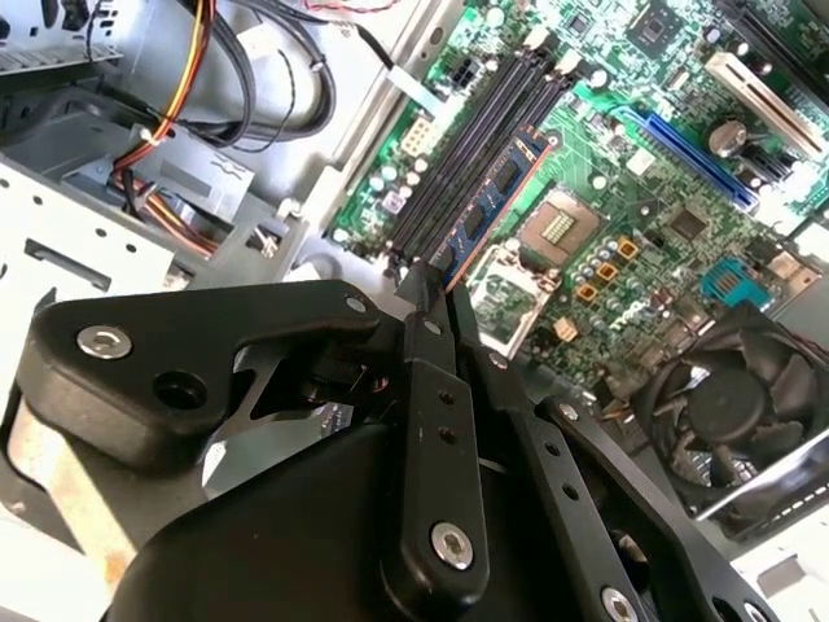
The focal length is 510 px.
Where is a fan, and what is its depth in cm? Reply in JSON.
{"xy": [733, 401], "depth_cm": 26.5}
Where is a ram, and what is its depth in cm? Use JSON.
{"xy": [486, 206], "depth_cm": 14.9}
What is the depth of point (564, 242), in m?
0.323
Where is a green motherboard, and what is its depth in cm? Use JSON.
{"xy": [647, 196], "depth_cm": 30.9}
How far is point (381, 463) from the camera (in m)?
0.080
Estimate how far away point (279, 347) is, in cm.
9.2
